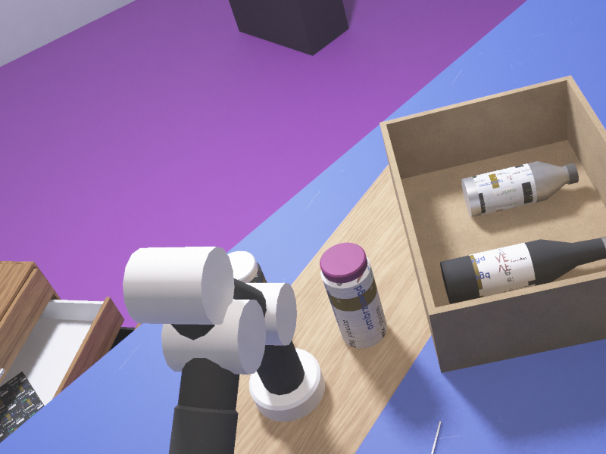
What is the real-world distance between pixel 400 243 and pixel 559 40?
1.905 feet

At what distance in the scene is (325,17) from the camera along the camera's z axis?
334.7cm

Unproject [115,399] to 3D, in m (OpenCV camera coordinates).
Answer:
(-0.268, 0.246, 1.078)

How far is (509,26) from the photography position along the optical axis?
4.969ft

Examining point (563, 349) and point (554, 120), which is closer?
point (563, 349)

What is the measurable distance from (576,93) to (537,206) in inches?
6.98

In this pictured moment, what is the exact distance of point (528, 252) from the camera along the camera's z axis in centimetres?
100.3

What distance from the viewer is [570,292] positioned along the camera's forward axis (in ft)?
2.91

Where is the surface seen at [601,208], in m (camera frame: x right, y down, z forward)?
(0.438, -0.027, 1.106)

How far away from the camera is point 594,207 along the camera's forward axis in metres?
1.11

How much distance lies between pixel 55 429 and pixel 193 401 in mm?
441

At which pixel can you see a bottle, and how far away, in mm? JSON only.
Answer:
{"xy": [515, 186], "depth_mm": 1109}

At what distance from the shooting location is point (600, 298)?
0.90m

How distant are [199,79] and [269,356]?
2.74 metres

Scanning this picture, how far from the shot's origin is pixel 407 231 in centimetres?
100.4

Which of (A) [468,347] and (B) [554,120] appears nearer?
(A) [468,347]

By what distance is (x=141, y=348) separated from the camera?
1.14m

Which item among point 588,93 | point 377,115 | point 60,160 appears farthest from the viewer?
point 60,160
